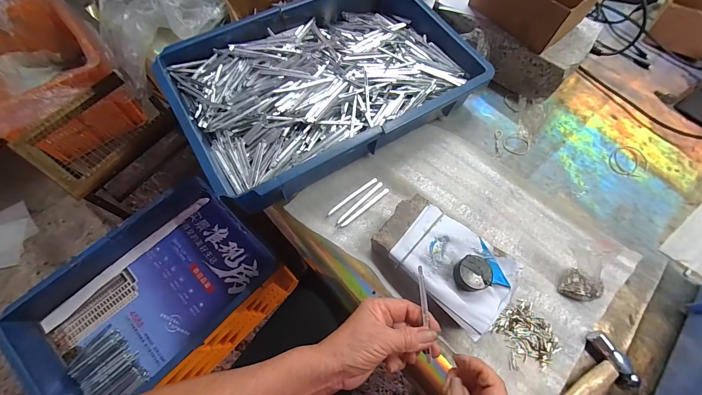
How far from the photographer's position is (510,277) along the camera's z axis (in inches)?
13.78

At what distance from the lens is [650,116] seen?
50.1 centimetres

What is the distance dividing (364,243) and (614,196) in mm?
385

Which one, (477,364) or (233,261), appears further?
(233,261)

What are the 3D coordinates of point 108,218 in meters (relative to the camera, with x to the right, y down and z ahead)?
(-0.738, 0.063, 0.910)

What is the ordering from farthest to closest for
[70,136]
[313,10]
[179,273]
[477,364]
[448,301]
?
[70,136] > [179,273] > [313,10] > [448,301] > [477,364]

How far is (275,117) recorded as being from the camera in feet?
1.40

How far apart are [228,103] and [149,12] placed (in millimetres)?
252

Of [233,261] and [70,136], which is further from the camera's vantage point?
[70,136]

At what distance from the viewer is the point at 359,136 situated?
385 millimetres

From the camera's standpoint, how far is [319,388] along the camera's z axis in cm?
27.1

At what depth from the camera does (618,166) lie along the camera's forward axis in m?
0.47

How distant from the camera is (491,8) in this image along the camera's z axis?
18.54 inches

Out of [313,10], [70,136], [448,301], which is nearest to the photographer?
[448,301]

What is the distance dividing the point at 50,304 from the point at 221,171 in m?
0.48

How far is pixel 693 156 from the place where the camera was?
1.577 ft

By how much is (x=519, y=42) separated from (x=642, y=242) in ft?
1.12

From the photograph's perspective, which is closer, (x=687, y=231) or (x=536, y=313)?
(x=536, y=313)

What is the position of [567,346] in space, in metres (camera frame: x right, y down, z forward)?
(0.264, 0.182, 0.365)

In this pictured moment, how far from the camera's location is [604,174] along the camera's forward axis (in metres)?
0.46

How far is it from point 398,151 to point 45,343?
0.72 m

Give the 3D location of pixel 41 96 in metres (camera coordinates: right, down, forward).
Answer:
(-0.754, -0.245, 0.729)

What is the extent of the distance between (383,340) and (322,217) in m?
0.19
